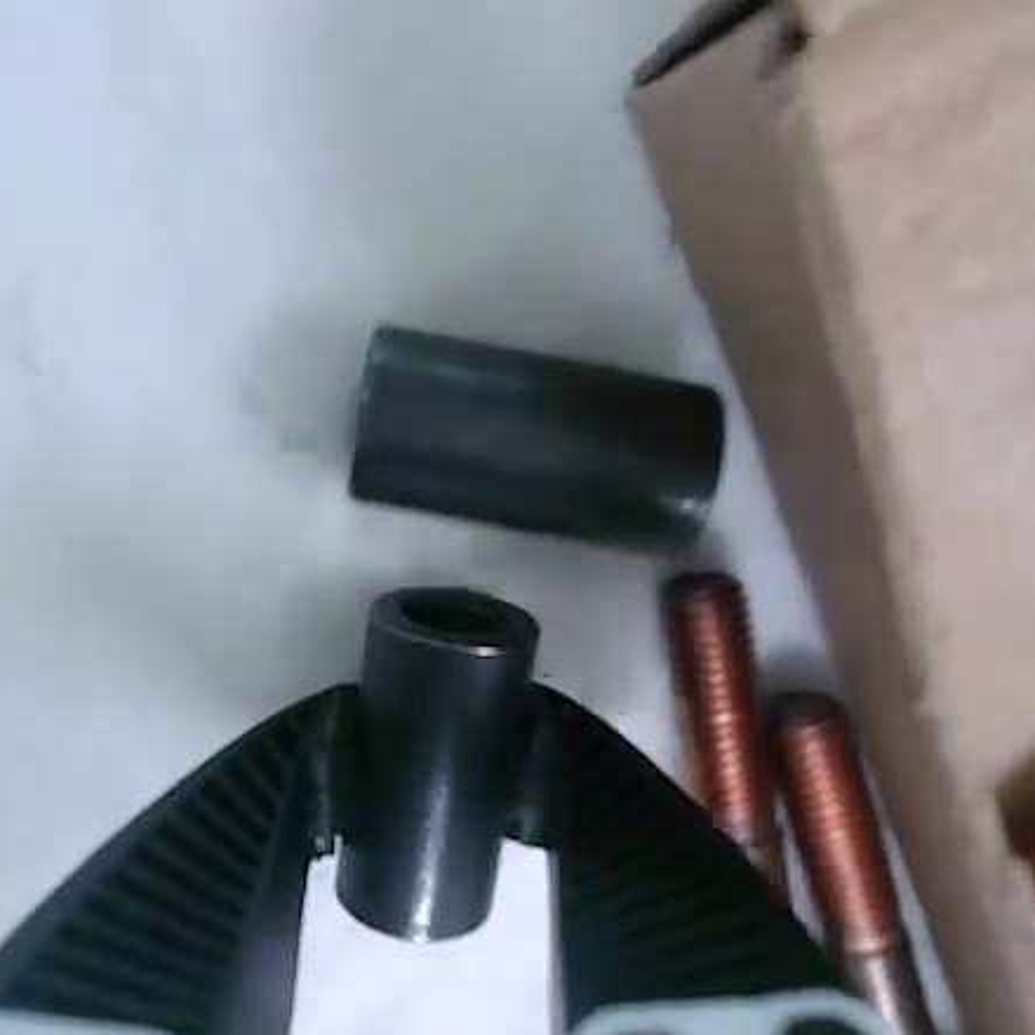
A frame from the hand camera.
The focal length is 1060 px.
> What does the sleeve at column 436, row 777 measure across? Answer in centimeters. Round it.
2cm
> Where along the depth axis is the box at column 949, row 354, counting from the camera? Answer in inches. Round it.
5in
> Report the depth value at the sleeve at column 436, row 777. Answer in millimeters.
118mm
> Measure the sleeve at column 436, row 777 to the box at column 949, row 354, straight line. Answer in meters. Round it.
0.08m
